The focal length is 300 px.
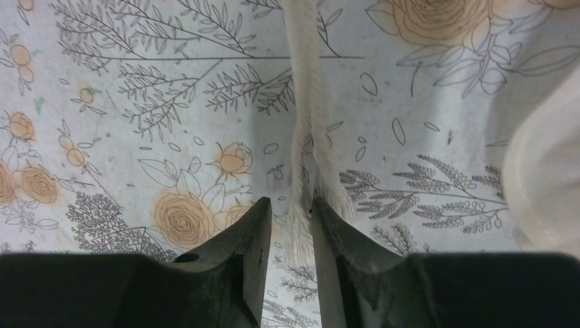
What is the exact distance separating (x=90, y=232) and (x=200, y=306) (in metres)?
0.19

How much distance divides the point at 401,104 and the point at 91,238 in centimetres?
21.2

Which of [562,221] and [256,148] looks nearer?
[562,221]

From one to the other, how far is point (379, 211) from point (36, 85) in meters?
0.20

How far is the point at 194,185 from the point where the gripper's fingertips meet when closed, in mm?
57

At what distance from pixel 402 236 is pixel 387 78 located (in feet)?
0.25

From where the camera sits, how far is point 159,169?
0.17 meters

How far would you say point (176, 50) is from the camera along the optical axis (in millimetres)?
141

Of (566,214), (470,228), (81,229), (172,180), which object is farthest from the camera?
(81,229)

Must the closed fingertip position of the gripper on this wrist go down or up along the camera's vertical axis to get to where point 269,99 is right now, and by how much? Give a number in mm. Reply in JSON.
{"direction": "up", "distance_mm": 50}

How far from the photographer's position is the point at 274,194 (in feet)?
0.51

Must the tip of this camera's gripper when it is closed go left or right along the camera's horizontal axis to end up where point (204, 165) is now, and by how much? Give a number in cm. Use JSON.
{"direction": "left", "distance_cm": 4.7}

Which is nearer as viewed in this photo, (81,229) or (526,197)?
(526,197)

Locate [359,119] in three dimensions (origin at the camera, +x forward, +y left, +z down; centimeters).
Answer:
(13.3, -3.0, -2.1)

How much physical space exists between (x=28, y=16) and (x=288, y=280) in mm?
199

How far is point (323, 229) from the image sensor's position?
0.10 m

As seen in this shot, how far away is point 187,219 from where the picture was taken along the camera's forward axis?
0.17 m

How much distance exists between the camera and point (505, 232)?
0.14 meters

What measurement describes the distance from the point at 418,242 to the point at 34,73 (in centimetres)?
22.7

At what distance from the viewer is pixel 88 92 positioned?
16.0 cm

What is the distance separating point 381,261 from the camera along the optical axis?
0.229 ft

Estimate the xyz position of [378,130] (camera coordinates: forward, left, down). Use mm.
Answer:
(133, -38, -17)

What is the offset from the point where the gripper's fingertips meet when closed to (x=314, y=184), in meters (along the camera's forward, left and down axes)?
(-0.001, -0.012, -0.010)

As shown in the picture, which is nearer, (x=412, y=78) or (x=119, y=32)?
(x=412, y=78)

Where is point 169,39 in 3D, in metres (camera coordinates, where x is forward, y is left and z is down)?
(0.140, 0.059, -0.061)

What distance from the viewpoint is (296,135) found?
0.466 ft

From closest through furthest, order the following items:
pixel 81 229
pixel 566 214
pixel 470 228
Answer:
1. pixel 566 214
2. pixel 470 228
3. pixel 81 229
